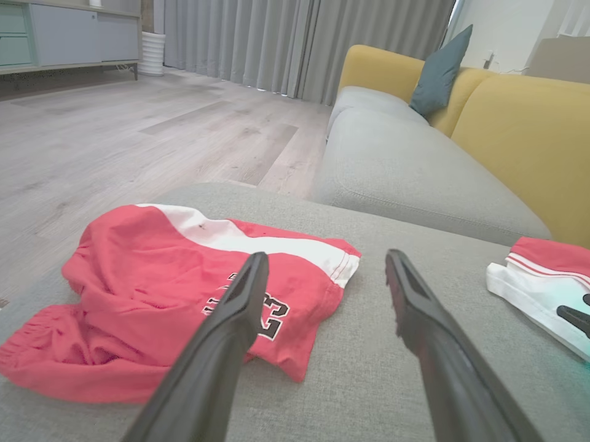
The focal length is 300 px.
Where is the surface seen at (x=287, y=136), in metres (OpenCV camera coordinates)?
(-0.048, -0.583, 2.119)

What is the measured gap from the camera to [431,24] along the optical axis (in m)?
3.09

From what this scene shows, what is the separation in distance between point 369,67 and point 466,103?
4.643 feet

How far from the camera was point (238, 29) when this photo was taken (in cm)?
343.9

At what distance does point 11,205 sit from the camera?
0.95 metres

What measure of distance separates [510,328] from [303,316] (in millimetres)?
214

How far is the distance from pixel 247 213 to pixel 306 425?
10.70 inches

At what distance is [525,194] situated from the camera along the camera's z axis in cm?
81.5

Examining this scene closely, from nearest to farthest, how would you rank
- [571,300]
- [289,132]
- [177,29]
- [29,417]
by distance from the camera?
[29,417]
[571,300]
[289,132]
[177,29]

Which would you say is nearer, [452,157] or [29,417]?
[29,417]

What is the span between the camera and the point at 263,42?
3.44 meters

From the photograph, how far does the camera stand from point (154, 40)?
2.92 meters

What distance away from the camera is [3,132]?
1.39m

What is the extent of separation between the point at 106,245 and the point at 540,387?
36.9 cm

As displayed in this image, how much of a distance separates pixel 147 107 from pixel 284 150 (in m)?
1.00

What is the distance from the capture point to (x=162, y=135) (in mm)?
1686

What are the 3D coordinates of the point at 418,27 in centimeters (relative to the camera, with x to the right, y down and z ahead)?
(131.3, -207.9, 312.8)

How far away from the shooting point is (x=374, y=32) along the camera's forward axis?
3230 mm

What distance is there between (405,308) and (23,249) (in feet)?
3.39

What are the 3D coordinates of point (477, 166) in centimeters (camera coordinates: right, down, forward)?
(60.5, -18.4, 94.2)

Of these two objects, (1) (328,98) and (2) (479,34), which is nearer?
(2) (479,34)

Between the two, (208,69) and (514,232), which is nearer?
(514,232)

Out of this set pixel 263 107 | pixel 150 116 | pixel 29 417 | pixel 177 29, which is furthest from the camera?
pixel 177 29
